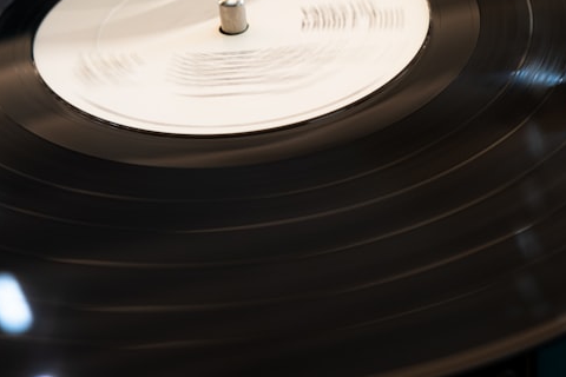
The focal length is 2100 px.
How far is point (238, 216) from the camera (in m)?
0.461
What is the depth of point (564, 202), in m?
0.459
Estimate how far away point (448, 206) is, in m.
0.460
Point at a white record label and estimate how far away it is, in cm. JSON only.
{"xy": [224, 74], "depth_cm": 52.1}
